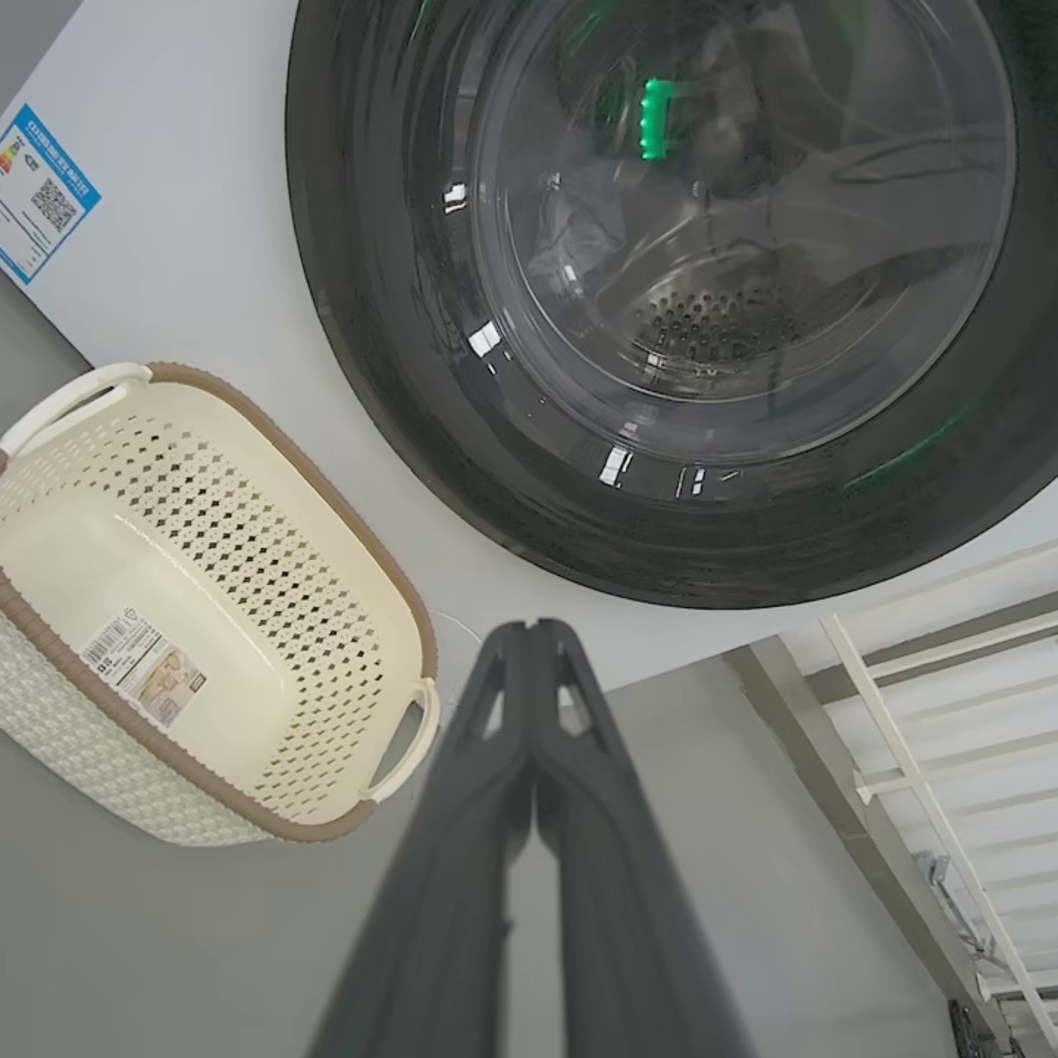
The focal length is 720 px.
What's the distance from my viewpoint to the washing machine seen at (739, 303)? Looks like 16.6 inches.
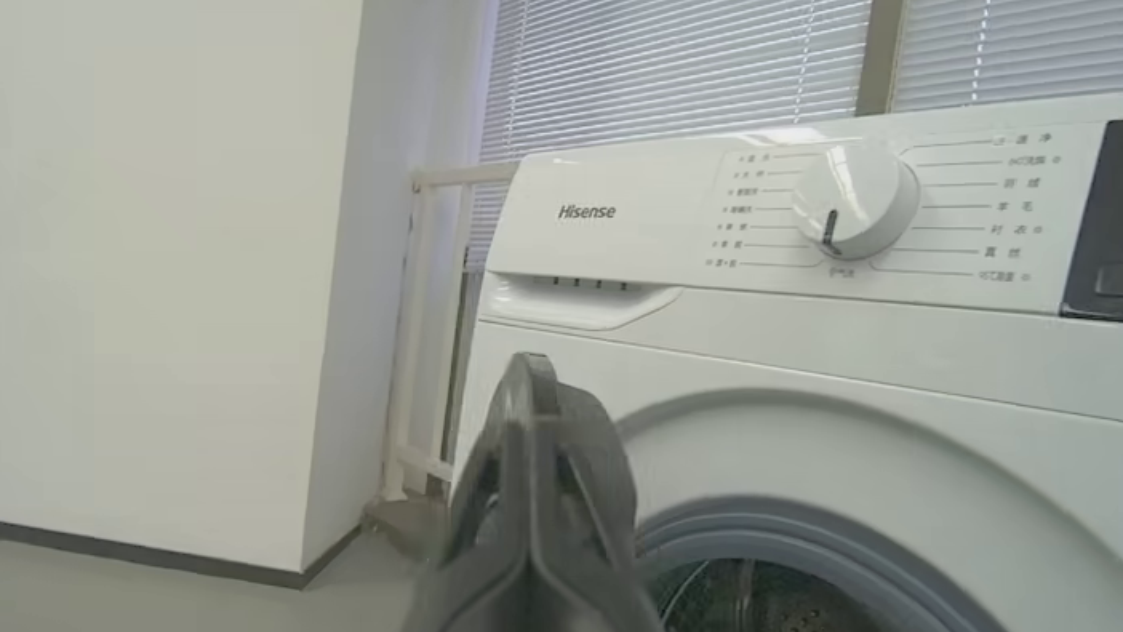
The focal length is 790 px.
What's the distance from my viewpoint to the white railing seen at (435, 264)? Looks like 71.6 inches.
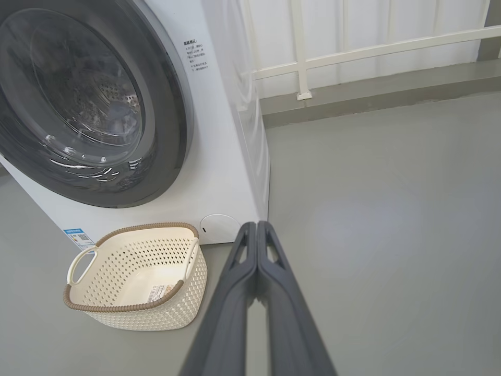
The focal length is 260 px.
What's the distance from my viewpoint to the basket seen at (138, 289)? Looks like 25.0 inches.
